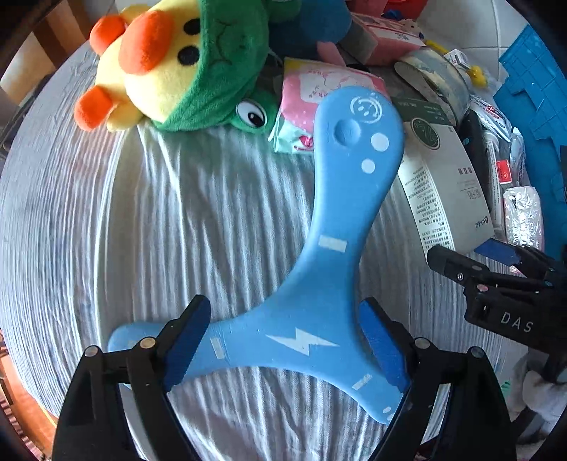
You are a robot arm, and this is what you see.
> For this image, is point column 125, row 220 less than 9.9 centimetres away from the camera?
No.
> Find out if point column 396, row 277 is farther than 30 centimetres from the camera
No.
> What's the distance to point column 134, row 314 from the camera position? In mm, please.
Roughly 129 millimetres.
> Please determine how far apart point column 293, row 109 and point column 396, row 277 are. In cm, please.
Roughly 14.3 centimetres.
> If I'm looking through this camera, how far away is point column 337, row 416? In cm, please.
Roughly 12.6 centimetres.
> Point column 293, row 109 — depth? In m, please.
Roughly 0.121 metres.
